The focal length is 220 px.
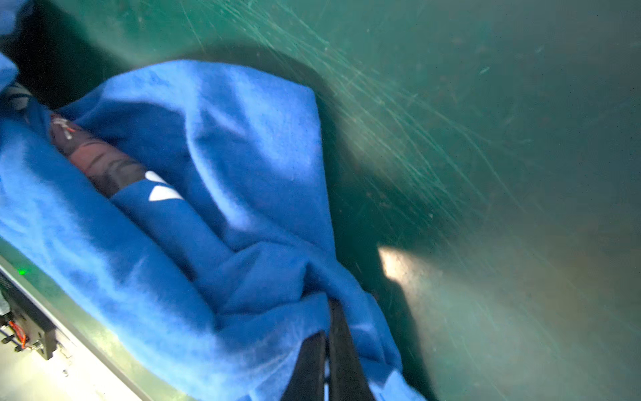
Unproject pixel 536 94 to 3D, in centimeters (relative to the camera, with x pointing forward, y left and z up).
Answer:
(7.7, -7.4, 3.0)

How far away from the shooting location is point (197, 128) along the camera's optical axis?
0.10 m

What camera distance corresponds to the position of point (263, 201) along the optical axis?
0.357 ft

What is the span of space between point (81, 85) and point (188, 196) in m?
0.12

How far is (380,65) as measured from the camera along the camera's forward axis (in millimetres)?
90

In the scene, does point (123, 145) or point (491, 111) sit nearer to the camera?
point (491, 111)

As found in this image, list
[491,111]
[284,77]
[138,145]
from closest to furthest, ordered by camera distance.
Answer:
[491,111]
[284,77]
[138,145]

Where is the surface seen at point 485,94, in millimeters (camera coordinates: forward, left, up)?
(82, -60, 32)

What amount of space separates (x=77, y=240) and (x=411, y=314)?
14.8 centimetres

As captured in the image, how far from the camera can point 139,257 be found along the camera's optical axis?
89mm

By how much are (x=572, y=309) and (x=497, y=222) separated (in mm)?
44

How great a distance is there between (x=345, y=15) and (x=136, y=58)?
12.2 centimetres

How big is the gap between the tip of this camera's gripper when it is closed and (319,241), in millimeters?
31

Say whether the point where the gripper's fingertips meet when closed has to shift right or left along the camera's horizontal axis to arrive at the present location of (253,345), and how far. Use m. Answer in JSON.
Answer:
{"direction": "left", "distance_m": 0.024}

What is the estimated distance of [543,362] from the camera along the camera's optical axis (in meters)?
0.10

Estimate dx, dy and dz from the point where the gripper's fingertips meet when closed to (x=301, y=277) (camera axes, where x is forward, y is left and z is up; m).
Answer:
(0.003, 0.007, 0.015)

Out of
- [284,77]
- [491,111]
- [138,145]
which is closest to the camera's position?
[491,111]

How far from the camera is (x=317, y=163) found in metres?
0.10

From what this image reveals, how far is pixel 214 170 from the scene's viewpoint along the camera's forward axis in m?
0.10

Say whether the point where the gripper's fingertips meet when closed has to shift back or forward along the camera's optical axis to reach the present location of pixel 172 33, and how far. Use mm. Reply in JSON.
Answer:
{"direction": "forward", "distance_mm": 22}

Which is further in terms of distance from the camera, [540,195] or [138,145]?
[138,145]

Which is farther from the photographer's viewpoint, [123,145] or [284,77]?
[123,145]

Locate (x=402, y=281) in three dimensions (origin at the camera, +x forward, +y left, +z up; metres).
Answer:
(0.112, -0.041, -0.043)

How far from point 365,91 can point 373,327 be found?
0.10 metres

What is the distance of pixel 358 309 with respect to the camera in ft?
0.34

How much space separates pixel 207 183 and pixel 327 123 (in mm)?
61

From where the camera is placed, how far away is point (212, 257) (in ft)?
0.33
